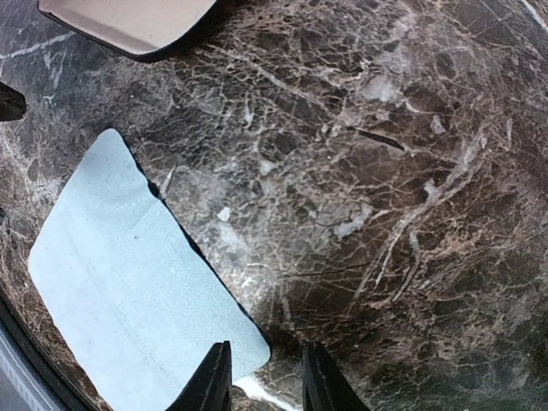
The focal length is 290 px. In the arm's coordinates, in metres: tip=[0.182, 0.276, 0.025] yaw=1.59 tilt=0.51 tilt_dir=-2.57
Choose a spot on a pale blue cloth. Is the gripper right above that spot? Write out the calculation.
Pale blue cloth: pixel (139, 308)
Going straight down, the gripper lands at: (278, 335)
Gap right in the picture ≈ -0.070 m
Gap up in the picture ≈ 0.001 m
Picture right, in the arm's axes = (cos(yaw), sin(yaw)) = (cos(1.59), sin(1.59)) = (-0.019, 1.000)
Picture up, in the arm's axes = (-sin(yaw), cos(yaw)) = (-1.000, -0.019)
Move = gap right × picture right + gap up × picture up = -0.070 × (-0.019, 1.000) + 0.001 × (-1.000, -0.019) = (0.000, -0.070) m
New position = tip + move = (0.182, 0.276) + (0.000, -0.070) = (0.182, 0.206) m
Distance to move = √(0.000² + (-0.070)²) = 0.070 m
Lined up (within 0.02 m)? 0.070 ≥ 0.02, so no
